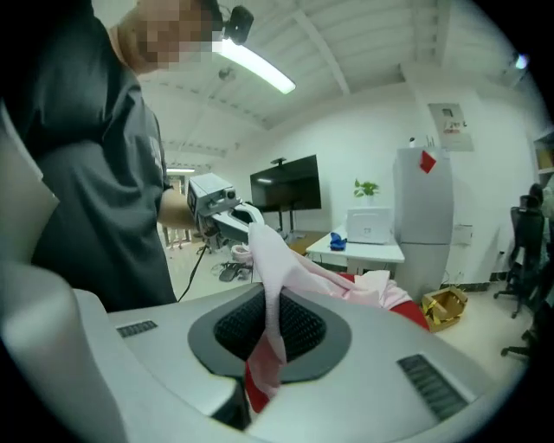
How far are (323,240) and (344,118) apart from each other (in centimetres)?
180.1

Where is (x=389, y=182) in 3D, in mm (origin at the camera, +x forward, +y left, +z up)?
(1291, -1425, 473)

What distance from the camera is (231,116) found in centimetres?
183.6

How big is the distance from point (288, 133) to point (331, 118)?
812 millimetres

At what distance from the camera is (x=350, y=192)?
1.661 meters

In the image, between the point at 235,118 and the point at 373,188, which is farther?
the point at 235,118

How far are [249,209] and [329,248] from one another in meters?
0.725

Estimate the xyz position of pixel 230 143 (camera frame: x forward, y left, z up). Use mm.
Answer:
(3030, 1170, 2007)

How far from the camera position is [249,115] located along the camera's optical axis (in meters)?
2.048

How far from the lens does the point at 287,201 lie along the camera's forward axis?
188.2cm

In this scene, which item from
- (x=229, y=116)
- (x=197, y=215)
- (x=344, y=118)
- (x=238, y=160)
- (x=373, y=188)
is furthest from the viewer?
(x=238, y=160)

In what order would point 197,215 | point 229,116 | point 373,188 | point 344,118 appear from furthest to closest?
1. point 229,116
2. point 344,118
3. point 373,188
4. point 197,215

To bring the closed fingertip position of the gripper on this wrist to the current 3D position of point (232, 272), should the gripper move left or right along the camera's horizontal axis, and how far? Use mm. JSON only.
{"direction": "left", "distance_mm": 691}

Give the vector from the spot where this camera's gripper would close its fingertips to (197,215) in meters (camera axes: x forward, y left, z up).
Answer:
(0.137, 0.151, 0.063)

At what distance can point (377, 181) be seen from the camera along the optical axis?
1.390 metres

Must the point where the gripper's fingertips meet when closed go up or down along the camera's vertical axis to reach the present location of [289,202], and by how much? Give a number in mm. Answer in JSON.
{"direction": "up", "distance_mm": 301}

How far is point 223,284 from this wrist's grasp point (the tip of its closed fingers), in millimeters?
2053

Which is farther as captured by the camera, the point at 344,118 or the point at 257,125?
the point at 257,125

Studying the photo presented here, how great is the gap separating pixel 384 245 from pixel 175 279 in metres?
2.953

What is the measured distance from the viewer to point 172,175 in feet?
11.282

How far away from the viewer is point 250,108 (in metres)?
1.893

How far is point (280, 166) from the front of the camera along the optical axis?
186.1 cm

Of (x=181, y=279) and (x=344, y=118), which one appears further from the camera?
(x=181, y=279)

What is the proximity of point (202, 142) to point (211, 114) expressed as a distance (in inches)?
45.50

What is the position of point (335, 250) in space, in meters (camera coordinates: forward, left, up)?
(0.786, -0.384, -0.196)

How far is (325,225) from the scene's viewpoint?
196.7 centimetres

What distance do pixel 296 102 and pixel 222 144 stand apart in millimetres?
2216
